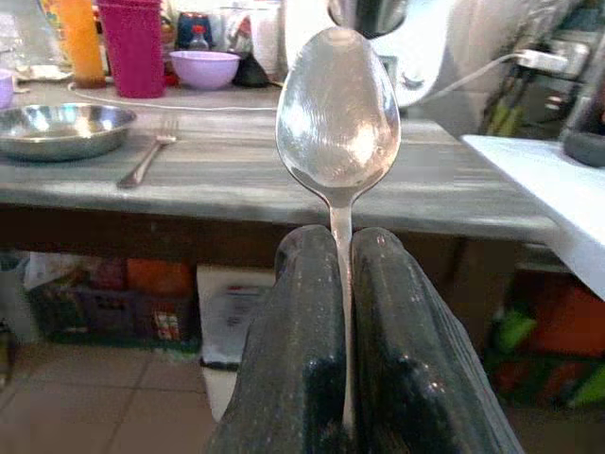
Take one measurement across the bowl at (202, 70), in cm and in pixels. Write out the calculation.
Real size ≈ 12.0 cm
Edge pixels: (175, 70), (236, 70)
Size in the image = 236 − 175 = 61 px
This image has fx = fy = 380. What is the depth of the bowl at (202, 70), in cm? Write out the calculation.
Distance from the camera = focal length × real size ÷ size in the image = 380 × 12.0 ÷ 61 = 74.8 cm
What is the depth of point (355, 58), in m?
0.130
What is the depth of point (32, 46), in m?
0.871
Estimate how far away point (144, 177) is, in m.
0.372
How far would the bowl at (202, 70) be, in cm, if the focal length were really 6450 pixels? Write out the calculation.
Distance from the camera = focal length × real size ÷ size in the image = 6450 × 12.0 ÷ 61 = 1268.9 cm
